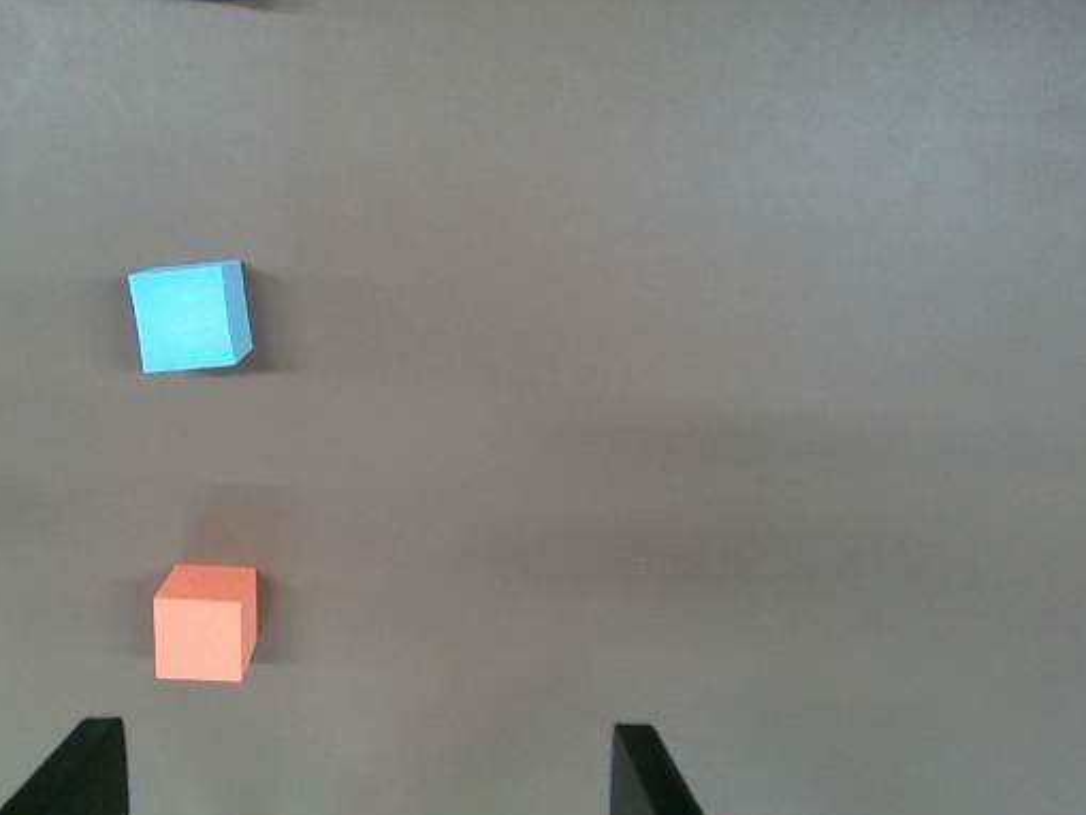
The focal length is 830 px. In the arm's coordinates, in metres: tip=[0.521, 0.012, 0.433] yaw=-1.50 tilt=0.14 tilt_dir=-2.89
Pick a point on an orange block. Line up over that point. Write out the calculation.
Orange block: at (205, 602)
Going straight down, the gripper lands at: (394, 370)
Gap right in the picture ~ -0.132 m
Gap up in the picture ~ -0.148 m
Picture right, in the arm's axes = (cos(yaw), sin(yaw)) = (cos(-1.50), sin(-1.50)) = (0.071, -0.997)
Picture up, in the arm's axes = (-sin(yaw), cos(yaw)) = (0.997, 0.071)
Move = gap right * picture right + gap up * picture up = -0.132 * (0.071, -0.997) + (-0.148) * (0.997, 0.071) = (-0.157, 0.121) m
New position = tip + move = (0.521, 0.012) + (-0.157, 0.121) = (0.364, 0.133) m
Length of the move = sqrt((-0.157)**2 + 0.121**2) = 0.198 m
Lined up to begin with (within 0.02 m)? 0.198 >= 0.02, so no
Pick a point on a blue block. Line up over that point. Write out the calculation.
Blue block: at (193, 318)
Going straight down, the gripper lands at: (394, 370)
Gap right in the picture ~ -0.123 m
Gap up in the picture ~ 0.045 m
Picture right, in the arm's axes = (cos(yaw), sin(yaw)) = (cos(-1.50), sin(-1.50)) = (0.071, -0.997)
Picture up, in the arm's axes = (-sin(yaw), cos(yaw)) = (0.997, 0.071)
Move = gap right * picture right + gap up * picture up = -0.123 * (0.071, -0.997) + 0.045 * (0.997, 0.071) = (0.036, 0.126) m
New position = tip + move = (0.521, 0.012) + (0.036, 0.126) = (0.557, 0.138) m
Length of the move = sqrt(0.036**2 + 0.126**2) = 0.131 m
Lined up to begin with (within 0.02 m)? 0.131 >= 0.02, so no
